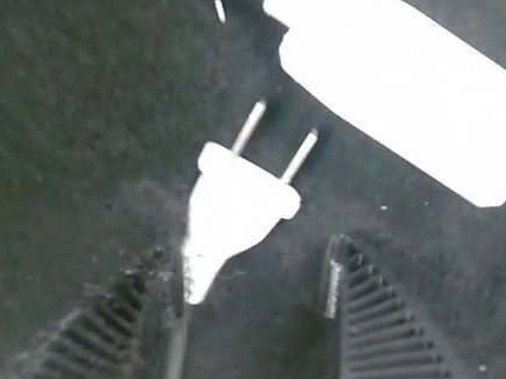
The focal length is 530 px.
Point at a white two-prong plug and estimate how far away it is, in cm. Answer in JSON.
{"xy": [238, 201], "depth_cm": 12.9}
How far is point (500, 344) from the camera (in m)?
0.143
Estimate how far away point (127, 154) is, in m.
0.128
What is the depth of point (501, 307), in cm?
13.9
